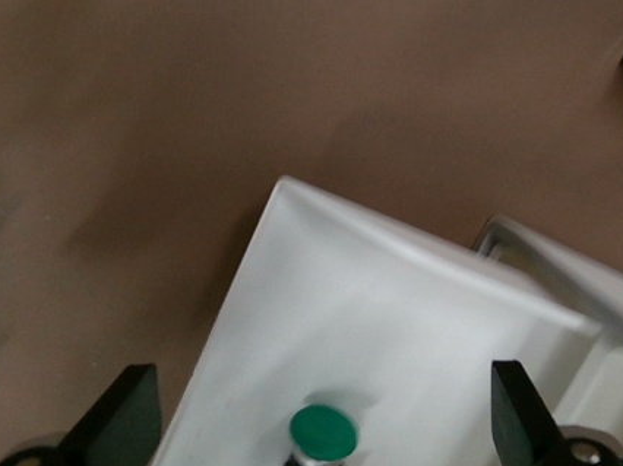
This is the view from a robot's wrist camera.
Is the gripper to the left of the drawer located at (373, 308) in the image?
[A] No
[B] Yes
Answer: [B]
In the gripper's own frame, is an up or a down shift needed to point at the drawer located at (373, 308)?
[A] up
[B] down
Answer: [B]
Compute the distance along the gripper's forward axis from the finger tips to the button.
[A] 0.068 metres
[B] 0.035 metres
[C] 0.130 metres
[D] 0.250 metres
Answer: [C]
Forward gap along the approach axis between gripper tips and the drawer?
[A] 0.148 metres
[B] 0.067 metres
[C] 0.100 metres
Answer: [A]
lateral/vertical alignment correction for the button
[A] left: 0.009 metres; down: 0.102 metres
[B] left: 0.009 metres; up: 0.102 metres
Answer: [A]
